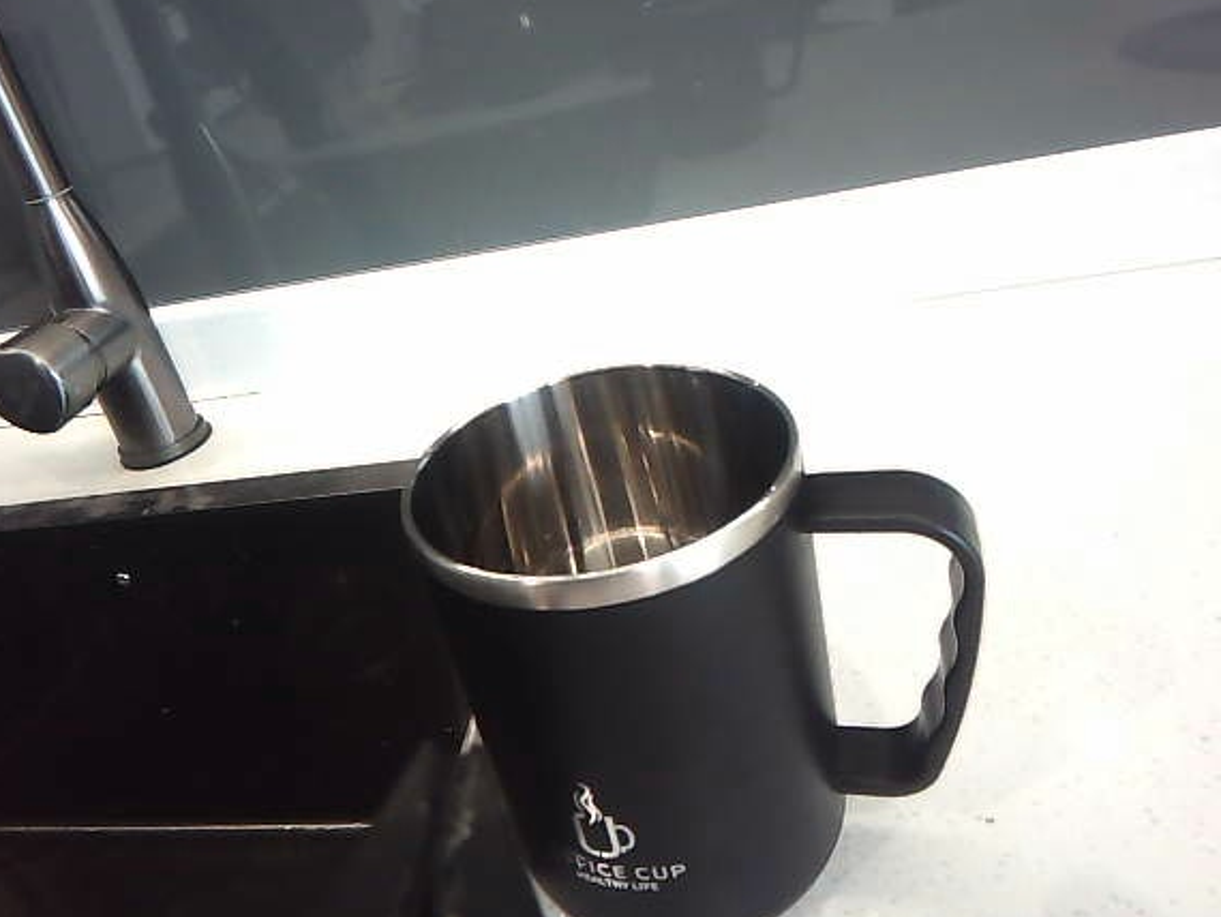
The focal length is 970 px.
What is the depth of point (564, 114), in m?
0.477
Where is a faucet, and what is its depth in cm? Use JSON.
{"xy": [99, 348], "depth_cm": 47.0}
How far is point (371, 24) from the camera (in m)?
0.469
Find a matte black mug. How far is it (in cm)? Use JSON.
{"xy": [613, 528], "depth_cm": 24.9}
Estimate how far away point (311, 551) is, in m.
0.434
